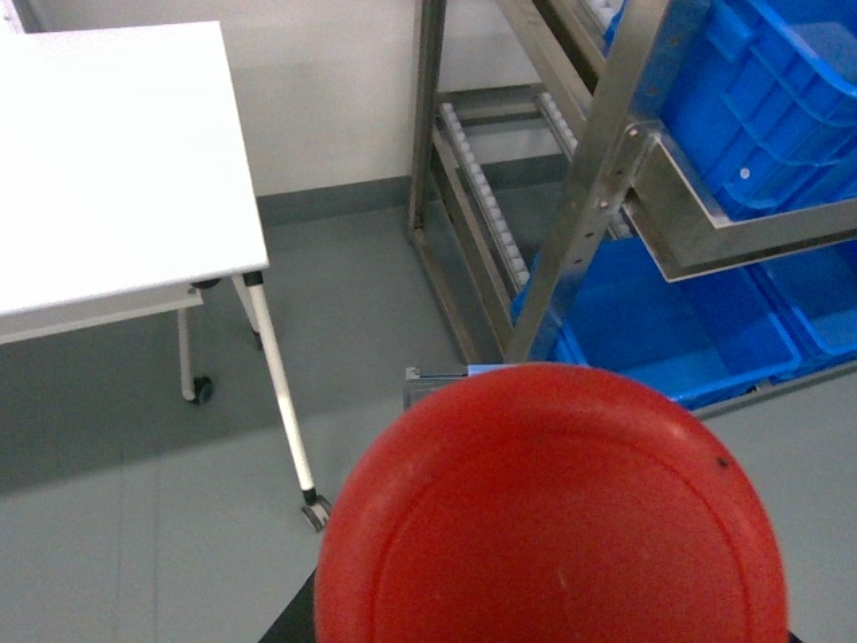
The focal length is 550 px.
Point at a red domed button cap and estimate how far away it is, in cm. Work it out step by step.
Position in the image: (552, 515)
Endpoints: (336, 503), (761, 503)
Apparent size = 761 − 336 = 425 px
Physical size ≈ 5.5 cm
Distance from the camera = focal length × physical size ÷ apparent size = 550 × 5.5 ÷ 425 = 7.1 cm
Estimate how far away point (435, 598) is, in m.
0.06
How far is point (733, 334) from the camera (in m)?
1.08
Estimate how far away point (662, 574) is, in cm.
6.4
